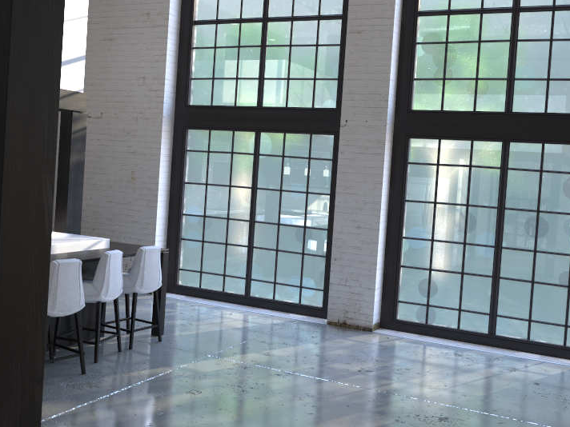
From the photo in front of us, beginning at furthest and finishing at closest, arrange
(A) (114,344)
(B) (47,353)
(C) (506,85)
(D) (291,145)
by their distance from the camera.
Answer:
(D) (291,145) > (C) (506,85) > (A) (114,344) > (B) (47,353)

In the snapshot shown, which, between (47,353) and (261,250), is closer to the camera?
(47,353)

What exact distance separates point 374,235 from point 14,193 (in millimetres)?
6593

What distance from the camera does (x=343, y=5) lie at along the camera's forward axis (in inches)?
327

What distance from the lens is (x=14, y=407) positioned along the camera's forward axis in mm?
1629

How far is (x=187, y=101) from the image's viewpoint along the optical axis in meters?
9.30

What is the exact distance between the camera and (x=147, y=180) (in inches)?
366

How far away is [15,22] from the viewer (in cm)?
152

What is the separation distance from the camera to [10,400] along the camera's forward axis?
1.62 metres

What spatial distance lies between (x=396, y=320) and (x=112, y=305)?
11.0 feet

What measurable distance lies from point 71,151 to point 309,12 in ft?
11.1

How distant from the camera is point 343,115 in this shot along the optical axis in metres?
8.08

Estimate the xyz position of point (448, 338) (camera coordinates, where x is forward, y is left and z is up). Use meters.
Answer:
(7.89, -1.80, -1.37)

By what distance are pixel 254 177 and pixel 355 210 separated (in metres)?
1.52

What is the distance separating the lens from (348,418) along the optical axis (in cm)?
513

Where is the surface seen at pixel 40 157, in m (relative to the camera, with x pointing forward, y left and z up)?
(1.63, 0.57, 0.13)

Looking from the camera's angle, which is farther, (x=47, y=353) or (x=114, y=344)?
(x=114, y=344)

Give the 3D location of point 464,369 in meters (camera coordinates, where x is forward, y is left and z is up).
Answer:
(6.67, -1.67, -1.45)

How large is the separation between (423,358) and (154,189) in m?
4.17

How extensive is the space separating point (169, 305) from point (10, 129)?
7265 millimetres

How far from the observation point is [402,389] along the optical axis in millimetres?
5938

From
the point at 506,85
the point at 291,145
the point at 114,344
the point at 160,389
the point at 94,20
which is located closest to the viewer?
the point at 160,389
